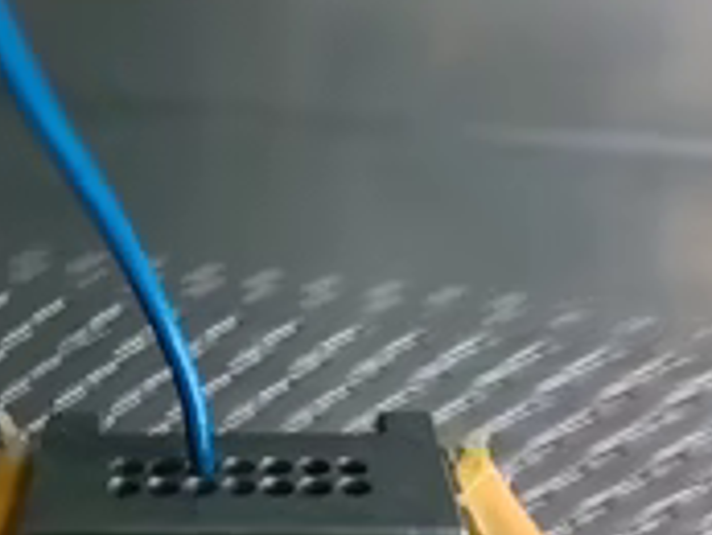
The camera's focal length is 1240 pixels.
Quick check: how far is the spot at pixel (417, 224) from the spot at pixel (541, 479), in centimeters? Straight-line distance, the spot at pixel (417, 224) to the spot at pixel (541, 479): 9.7 centimeters.
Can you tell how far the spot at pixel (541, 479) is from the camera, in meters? The camera sees the spot at pixel (541, 479) at a depth of 0.422 meters.
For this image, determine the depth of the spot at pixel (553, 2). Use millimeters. In this image, the depth of the spot at pixel (553, 2) is roughly 379 millimeters.
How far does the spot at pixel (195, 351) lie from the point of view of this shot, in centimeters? The range from the camera to the spot at pixel (195, 351) is 41.4 centimeters.
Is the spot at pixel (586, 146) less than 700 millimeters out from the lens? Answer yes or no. yes
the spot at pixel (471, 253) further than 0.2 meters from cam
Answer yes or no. yes
